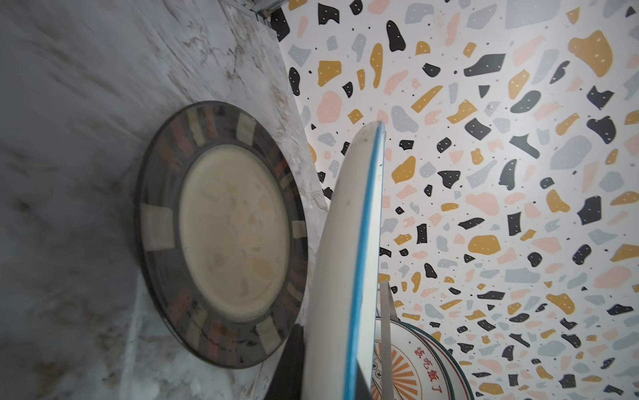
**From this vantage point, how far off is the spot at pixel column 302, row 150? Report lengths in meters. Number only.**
0.438

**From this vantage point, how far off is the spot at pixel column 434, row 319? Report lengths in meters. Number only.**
0.650

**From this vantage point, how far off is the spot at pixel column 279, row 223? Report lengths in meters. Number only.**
0.284

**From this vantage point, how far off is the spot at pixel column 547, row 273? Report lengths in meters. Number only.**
0.520

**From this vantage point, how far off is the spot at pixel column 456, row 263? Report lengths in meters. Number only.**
0.563

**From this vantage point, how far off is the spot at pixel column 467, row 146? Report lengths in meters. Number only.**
0.451

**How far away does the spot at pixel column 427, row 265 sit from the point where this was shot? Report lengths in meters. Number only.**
0.585

